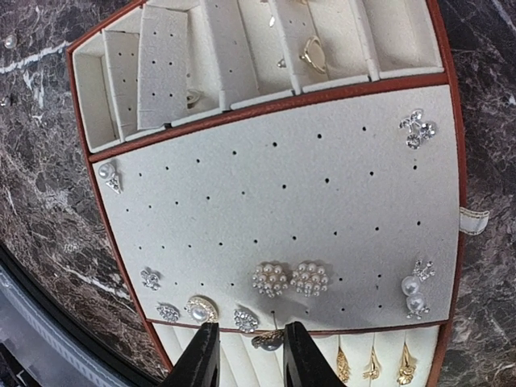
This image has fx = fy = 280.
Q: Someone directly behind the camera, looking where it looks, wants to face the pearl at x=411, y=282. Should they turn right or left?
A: right
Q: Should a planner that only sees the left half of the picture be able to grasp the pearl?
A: no
